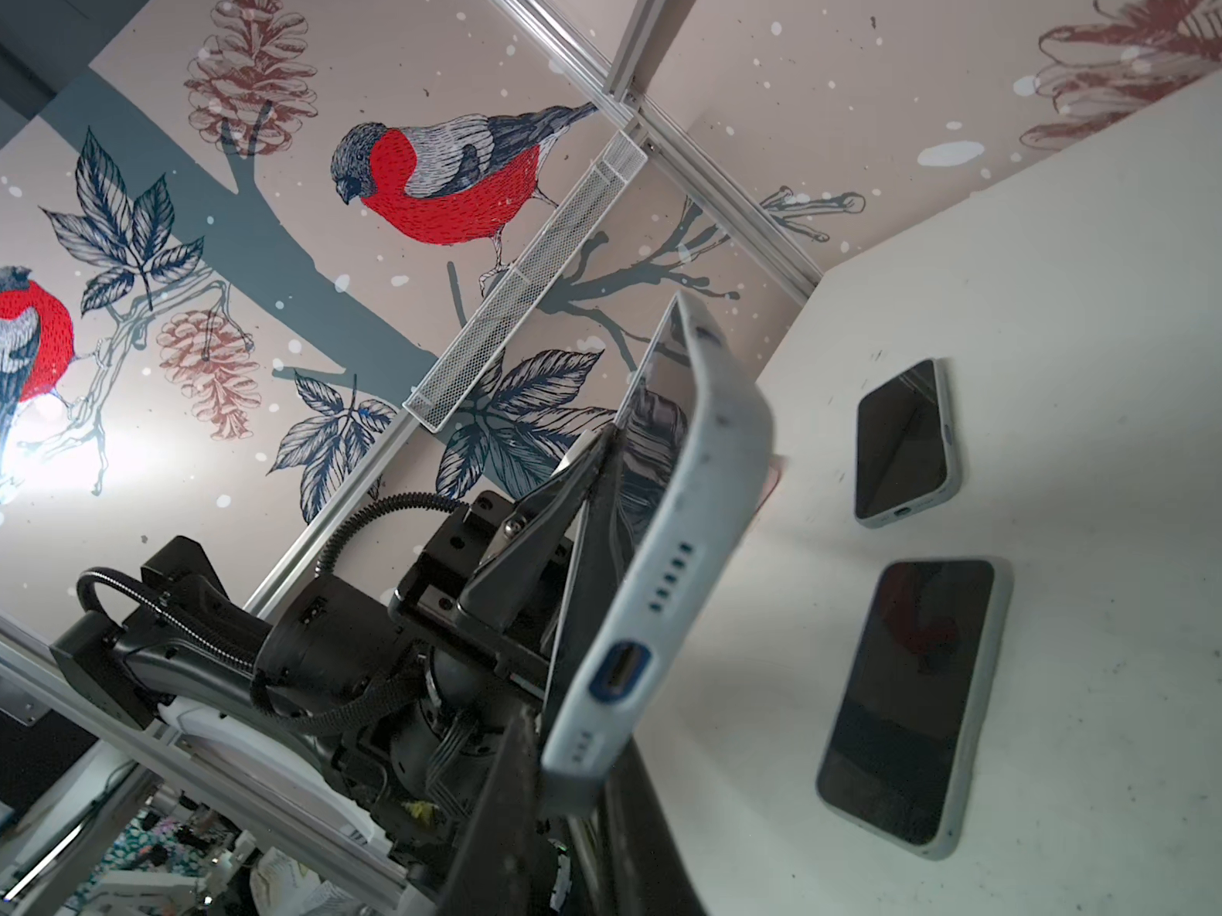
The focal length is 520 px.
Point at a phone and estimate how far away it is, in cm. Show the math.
Position in the image: (898, 759)
Endpoints: (882, 835), (940, 560)
Size in the image = √((940 − 882)² + (835 − 560)²) = 281 px
True size ≈ 14.8 cm
Distance from the camera = focal length × true size ÷ size in the image = 520 × 14.8 ÷ 281 = 27.4 cm
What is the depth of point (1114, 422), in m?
0.29
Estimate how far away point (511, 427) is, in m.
0.77
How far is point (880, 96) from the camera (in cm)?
57.8
